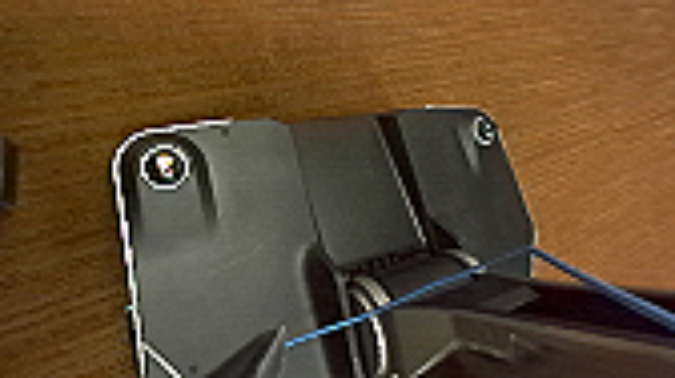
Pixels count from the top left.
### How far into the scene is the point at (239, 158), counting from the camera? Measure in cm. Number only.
48.0

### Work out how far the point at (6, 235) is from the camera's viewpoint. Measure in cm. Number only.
43.6

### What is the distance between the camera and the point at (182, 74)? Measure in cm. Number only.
59.0

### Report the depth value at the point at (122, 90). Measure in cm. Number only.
53.5

